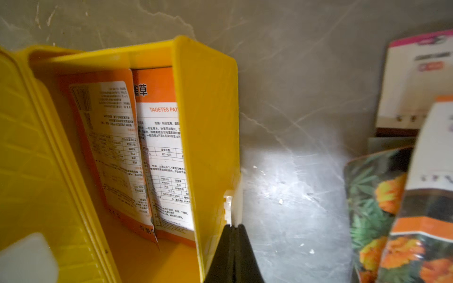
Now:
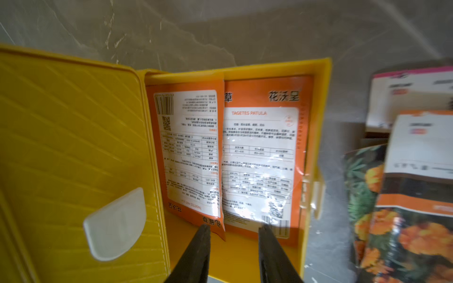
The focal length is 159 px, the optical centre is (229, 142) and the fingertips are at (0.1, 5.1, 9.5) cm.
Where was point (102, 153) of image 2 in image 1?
out of view
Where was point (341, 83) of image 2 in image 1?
[340, 59]
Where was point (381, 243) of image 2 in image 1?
[395, 277]
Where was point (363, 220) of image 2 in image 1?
[370, 247]
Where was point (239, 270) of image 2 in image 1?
out of view
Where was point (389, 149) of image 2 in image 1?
[415, 155]
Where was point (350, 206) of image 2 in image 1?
[353, 230]
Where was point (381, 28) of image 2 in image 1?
out of view
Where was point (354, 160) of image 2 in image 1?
[362, 170]
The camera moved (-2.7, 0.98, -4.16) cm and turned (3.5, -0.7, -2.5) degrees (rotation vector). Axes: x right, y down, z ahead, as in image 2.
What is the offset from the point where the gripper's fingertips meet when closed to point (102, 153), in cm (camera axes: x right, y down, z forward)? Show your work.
In image 1: out of view, so can't triangulate
Depth ≈ 9.6 cm
Right of the camera = (x - centre x) · depth / focal length = (102 - 229) · 9.6 / 159 = -7.7 cm
Down from the camera = (y - centre y) · depth / focal length = (153 - 142) · 9.6 / 159 = 0.7 cm
Offset = (right, down, depth) - fingertips = (-7.7, 0.7, 9.6) - (0.1, 5.1, 9.5) = (-7.8, -4.4, 0.1) cm
Between the fingers? no
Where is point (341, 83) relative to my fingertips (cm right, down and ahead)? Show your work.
In image 1: (340, 59)
Lens distortion: small
Without the rotation = (340, 59) rotated by (-3.5, 0.7, 2.5) degrees = (343, 75)
Parallax in y = 75 - 83 = -8 px, too small to triangulate
Depth ≈ 13.6 cm
Right of the camera ≈ 9.5 cm
Down from the camera ≈ -4.6 cm
Offset = (right, down, depth) - fingertips = (9.5, -4.6, 13.6) - (0.1, 5.1, 9.5) = (9.4, -9.7, 4.1) cm
Between the fingers? no
